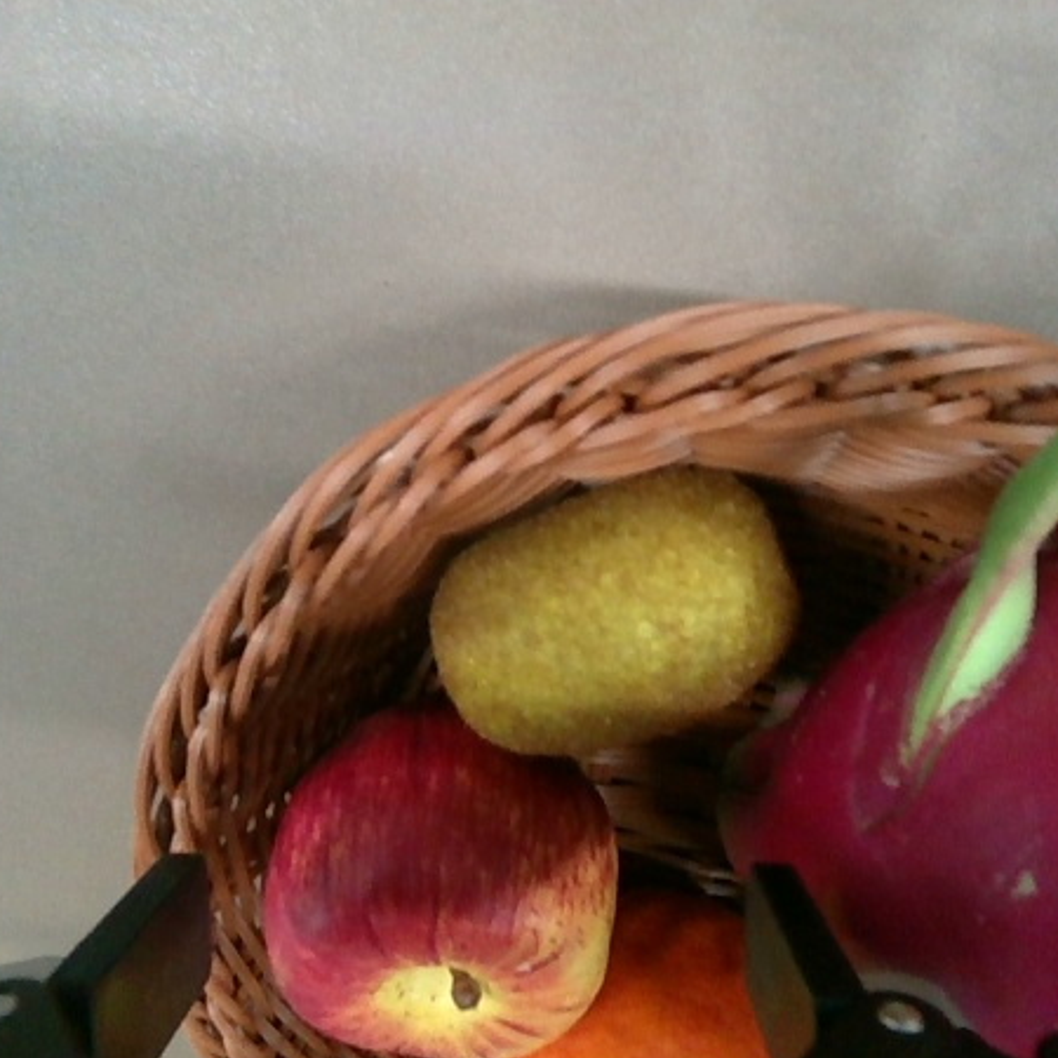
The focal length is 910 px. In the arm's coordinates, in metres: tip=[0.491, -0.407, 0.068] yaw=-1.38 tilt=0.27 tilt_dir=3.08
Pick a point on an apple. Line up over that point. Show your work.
Apple: at (440, 885)
Where the gripper would land: (479, 914)
Gap right in the picture: about -0.007 m
Gap up in the picture: about 0.008 m
Picture right, in the arm's axes = (cos(yaw), sin(yaw)) = (cos(-1.38), sin(-1.38)) = (0.190, -0.982)
Picture up, in the arm's axes = (-sin(yaw), cos(yaw)) = (0.982, 0.190)
Move = gap right * picture right + gap up * picture up = -0.007 * (0.190, -0.982) + 0.008 * (0.982, 0.190) = (0.007, 0.008) m
Target = tip + move = (0.491, -0.407) + (0.007, 0.008) = (0.498, -0.399) m
Length of the move = sqrt(0.007^2 + 0.008^2) = 0.011 m
Lined up before moving (within 0.02 m)? 0.011 < 0.02, so yes
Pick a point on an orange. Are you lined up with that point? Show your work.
Orange: at (659, 1047)
Where the gripper would land: (479, 914)
Gap right in the picture: about 0.034 m
Gap up in the picture: about -0.040 m
Picture right, in the arm's axes = (cos(yaw), sin(yaw)) = (cos(-1.38), sin(-1.38)) = (0.190, -0.982)
Picture up, in the arm's axes = (-sin(yaw), cos(yaw)) = (0.982, 0.190)
Move = gap right * picture right + gap up * picture up = 0.034 * (0.190, -0.982) + (-0.040) * (0.982, 0.190) = (-0.033, -0.041) m
Target = tip + move = (0.491, -0.407) + (-0.033, -0.041) = (0.458, -0.448) m
Length of the move = sqrt((-0.033)^2 + (-0.041)^2) = 0.053 m
Lined up (within 0.02 m)? 0.053 >= 0.02, so no
